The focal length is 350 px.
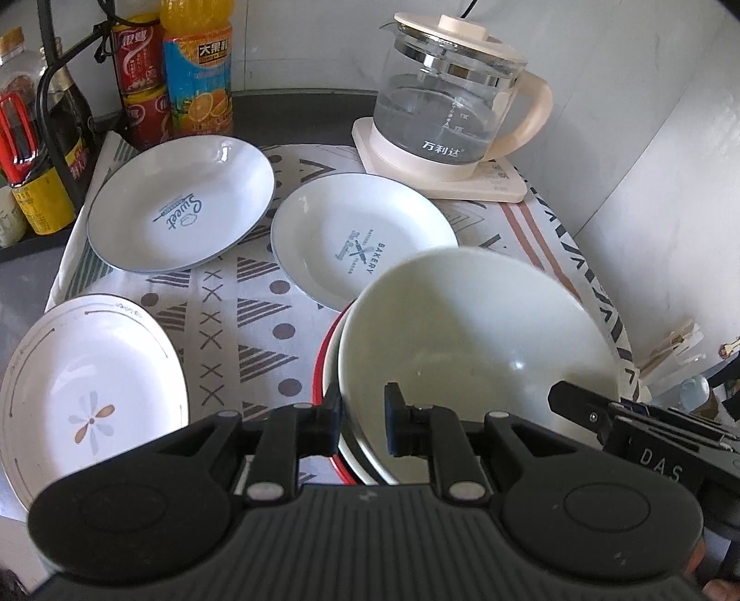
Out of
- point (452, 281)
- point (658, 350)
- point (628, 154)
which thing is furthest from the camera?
point (628, 154)

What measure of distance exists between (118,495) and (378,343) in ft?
0.476

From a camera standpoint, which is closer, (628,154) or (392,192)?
(392,192)

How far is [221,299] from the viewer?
29.0 cm

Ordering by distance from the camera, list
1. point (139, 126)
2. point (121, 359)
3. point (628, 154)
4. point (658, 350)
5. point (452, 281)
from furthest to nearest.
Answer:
point (628, 154) → point (658, 350) → point (139, 126) → point (121, 359) → point (452, 281)

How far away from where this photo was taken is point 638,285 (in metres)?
0.781

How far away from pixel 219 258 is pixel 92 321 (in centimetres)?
14.1

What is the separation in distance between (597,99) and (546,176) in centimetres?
24.9

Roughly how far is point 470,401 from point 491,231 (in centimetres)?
27.1

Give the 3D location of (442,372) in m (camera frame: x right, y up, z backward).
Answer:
(0.048, -0.039, -0.212)

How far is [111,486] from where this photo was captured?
5.0 cm

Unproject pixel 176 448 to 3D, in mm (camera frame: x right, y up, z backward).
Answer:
(-49, -35, -73)

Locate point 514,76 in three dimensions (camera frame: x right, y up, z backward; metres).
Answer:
(0.161, 0.255, -0.287)

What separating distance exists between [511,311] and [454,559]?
177 millimetres

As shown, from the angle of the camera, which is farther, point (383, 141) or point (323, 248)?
point (383, 141)

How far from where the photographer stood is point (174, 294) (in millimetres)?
283

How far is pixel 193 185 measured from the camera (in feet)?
1.146

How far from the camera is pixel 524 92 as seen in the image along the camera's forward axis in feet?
1.075

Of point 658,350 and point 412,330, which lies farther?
point 658,350

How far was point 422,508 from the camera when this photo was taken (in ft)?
0.180

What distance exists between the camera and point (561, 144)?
0.627 metres

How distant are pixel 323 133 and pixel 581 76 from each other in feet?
1.724

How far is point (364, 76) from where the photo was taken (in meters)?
0.434
